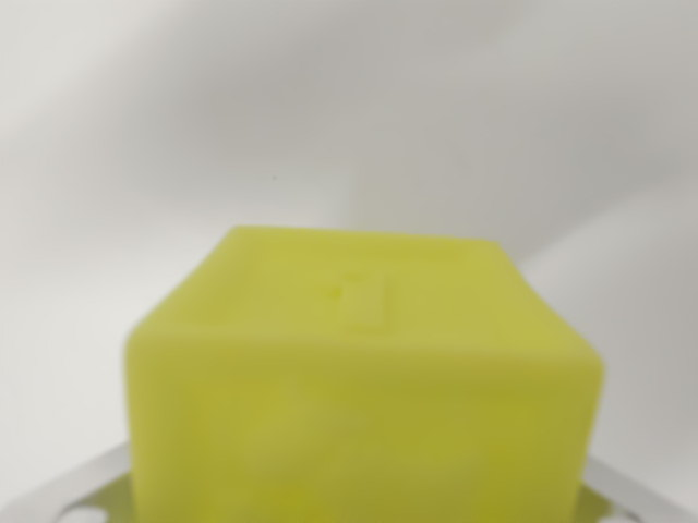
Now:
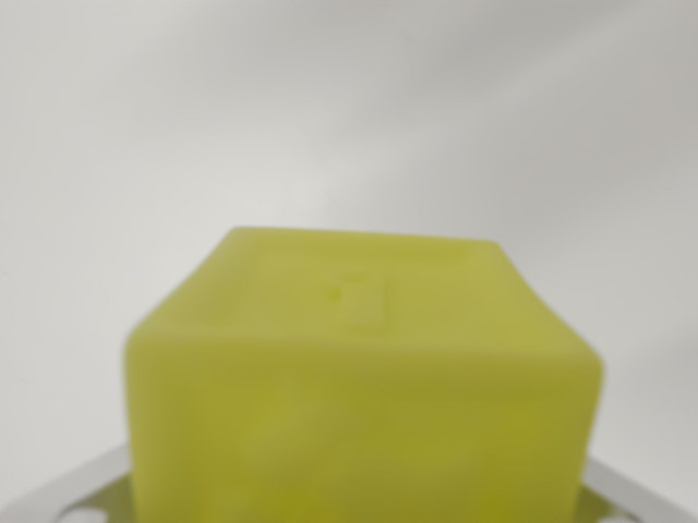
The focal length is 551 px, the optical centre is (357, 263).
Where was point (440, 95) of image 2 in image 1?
[533, 98]
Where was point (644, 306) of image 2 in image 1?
out of view
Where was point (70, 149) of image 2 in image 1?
out of view
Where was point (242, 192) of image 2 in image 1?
[111, 302]
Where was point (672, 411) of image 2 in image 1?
out of view
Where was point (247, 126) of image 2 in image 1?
[112, 168]
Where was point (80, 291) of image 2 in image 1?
out of view
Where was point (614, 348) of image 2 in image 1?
out of view
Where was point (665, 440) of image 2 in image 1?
out of view
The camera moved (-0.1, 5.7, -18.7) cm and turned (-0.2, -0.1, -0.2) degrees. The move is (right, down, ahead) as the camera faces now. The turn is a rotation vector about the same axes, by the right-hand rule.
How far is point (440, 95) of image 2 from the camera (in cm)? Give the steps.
In image 1: (533, 98)
Lens distortion: small
With the camera's turn undone = (533, 98) rotated by (0.2, 0.1, 0.2) degrees = (535, 96)
Shift in x = 535 - 440 = 95 px
Pixels from centre = 535 - 357 = 178 px
Depth = (focal length * move right - pixels from centre * move ahead) / shift = (551 * (-0.1) - 178 * (-18.7)) / 95 = (-55.1 - (-3328.6)) / 95 = 3273.5 / 95 = 34.5 cm
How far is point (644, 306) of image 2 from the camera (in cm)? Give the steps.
In image 1: out of view, so can't triangulate
Depth: about 37.0 cm
